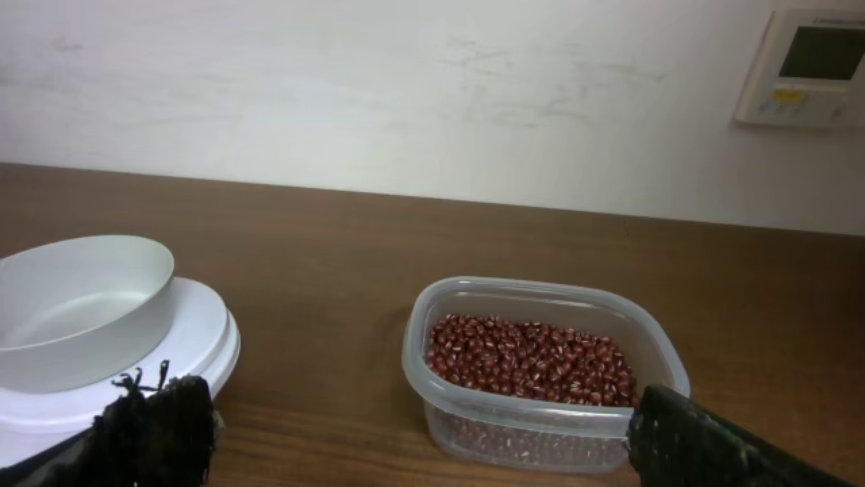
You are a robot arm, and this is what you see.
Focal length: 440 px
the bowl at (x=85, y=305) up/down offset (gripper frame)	Down 101 mm.
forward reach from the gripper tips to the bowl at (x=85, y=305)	194 mm.
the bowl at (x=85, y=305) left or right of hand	Left.
